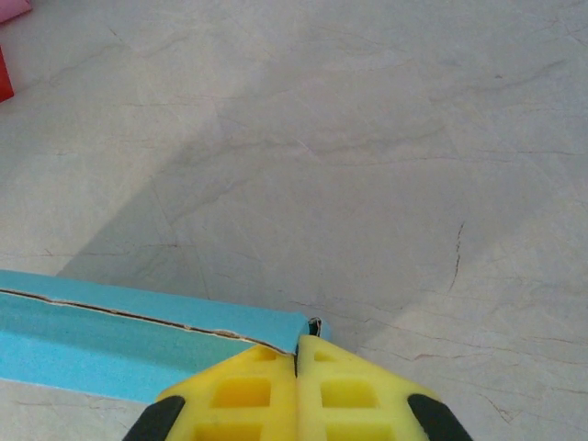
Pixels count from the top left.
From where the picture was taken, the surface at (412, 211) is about 9 in away.
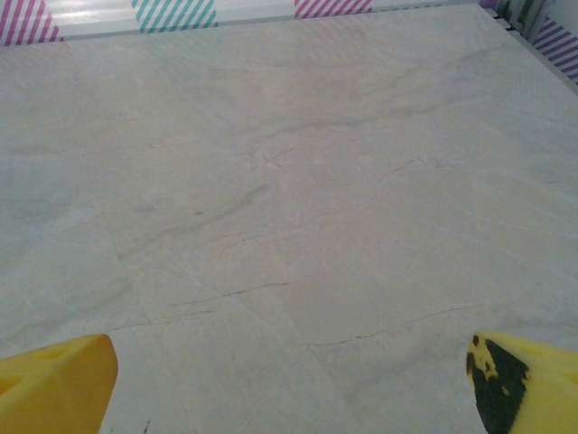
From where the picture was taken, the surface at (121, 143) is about 10 in away.
